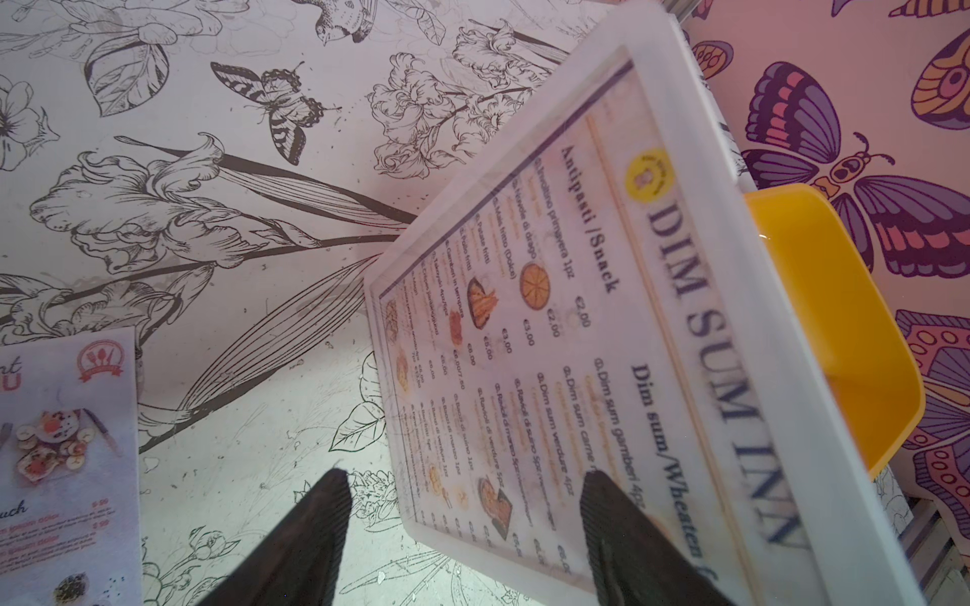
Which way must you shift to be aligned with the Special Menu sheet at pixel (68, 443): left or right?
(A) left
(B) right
(A)

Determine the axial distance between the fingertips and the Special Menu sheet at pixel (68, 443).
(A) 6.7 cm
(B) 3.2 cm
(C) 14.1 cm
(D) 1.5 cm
(A)

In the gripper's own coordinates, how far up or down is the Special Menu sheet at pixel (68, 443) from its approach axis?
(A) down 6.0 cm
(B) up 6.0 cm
(A)

